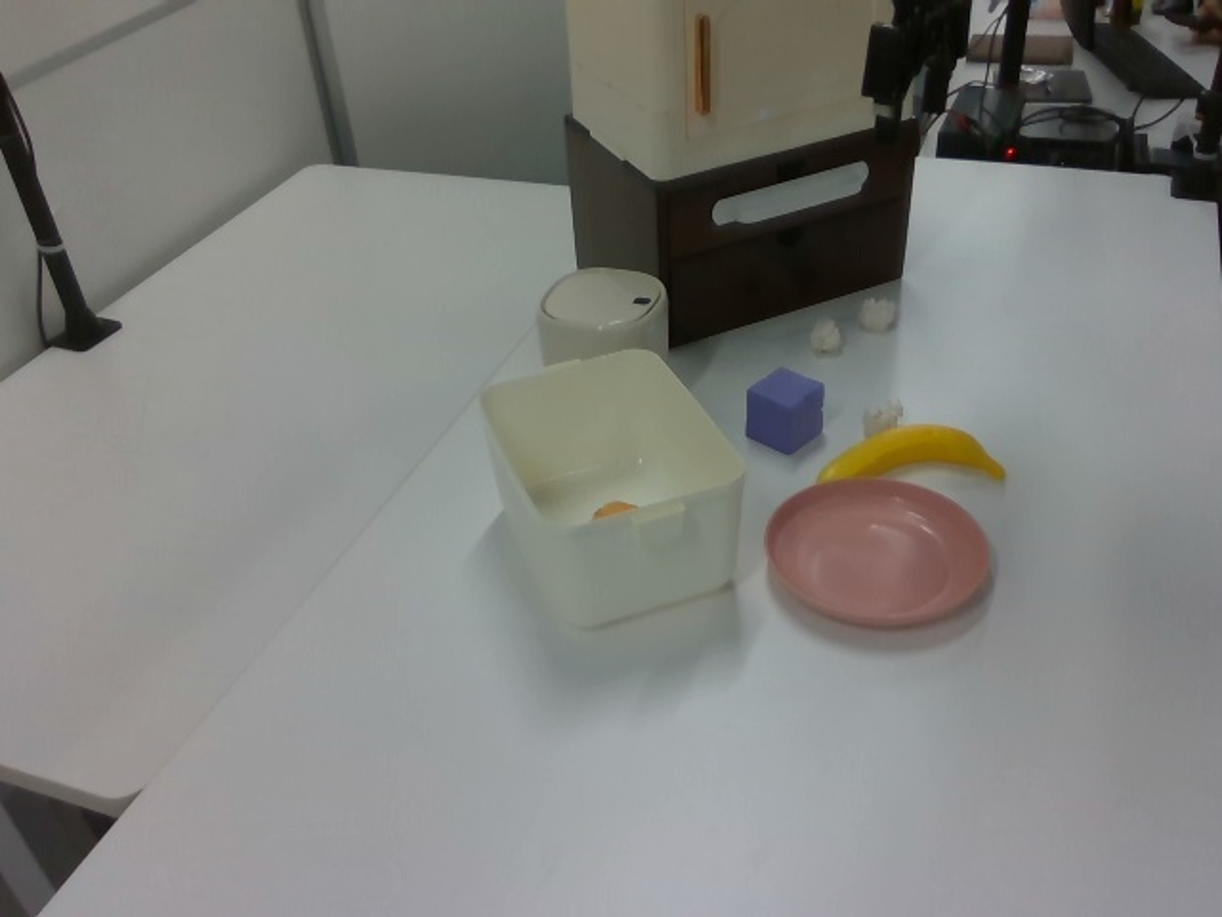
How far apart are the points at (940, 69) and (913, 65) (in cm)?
8.8
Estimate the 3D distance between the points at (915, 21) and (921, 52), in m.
0.027
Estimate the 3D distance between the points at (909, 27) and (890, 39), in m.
0.029
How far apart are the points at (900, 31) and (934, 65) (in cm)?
12.5
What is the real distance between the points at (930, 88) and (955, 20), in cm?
6.2
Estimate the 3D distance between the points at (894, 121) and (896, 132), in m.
0.010
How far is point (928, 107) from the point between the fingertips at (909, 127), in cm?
4.4
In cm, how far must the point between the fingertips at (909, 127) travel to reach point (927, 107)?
4.5
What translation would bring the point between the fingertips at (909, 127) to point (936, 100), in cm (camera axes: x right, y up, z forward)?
2.9, 3.0, 1.8
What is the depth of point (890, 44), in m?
0.961
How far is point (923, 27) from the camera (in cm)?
98.8
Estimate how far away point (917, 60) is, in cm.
99.0
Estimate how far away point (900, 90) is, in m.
0.994
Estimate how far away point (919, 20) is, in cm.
97.8
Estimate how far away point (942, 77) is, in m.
1.065
